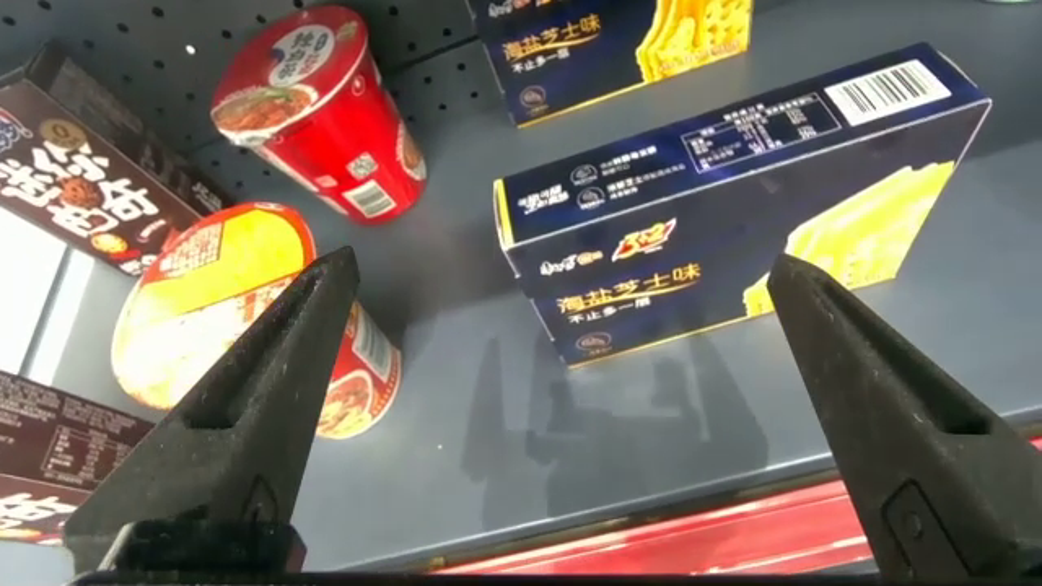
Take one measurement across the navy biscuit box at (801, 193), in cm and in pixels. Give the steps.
Real span: about 16.6 cm
Edge pixels: (520, 285), (973, 138)
Span in the image = sqrt((973 - 520)^2 + (285 - 138)^2) = 476 px
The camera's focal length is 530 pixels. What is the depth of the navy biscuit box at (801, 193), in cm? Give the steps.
Distance = focal length * real span / span in the image = 530 * 16.6 / 476 = 18.5 cm
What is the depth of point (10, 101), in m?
0.29
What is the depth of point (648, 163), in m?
0.19
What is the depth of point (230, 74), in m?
0.30
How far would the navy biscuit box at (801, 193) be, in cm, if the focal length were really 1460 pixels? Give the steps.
Distance = focal length * real span / span in the image = 1460 * 16.6 / 476 = 50.9 cm
